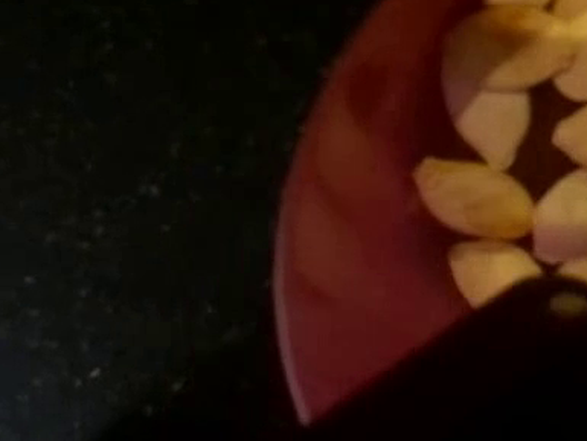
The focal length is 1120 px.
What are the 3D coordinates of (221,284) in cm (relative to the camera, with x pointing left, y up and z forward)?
(1.1, -1.0, 19.0)

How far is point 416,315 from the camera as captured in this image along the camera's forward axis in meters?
0.170

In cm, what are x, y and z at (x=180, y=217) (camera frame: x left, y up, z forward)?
(1.7, 0.1, 18.6)

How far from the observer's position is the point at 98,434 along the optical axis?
209mm

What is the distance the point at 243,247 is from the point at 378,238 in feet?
0.096

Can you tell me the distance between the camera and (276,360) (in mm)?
196

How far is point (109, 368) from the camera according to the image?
20.2cm

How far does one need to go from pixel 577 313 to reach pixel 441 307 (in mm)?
57

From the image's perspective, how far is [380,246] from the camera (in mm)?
165

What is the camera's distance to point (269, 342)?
194 mm

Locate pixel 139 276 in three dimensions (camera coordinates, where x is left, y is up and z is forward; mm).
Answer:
(23, -9, 192)

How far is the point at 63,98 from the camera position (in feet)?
0.588

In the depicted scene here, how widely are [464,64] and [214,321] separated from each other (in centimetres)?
6.3

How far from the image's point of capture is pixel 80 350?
0.659 feet

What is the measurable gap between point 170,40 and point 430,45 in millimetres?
39

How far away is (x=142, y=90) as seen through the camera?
17.6cm

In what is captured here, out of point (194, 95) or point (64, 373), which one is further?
point (64, 373)

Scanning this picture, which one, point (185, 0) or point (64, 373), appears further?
point (64, 373)
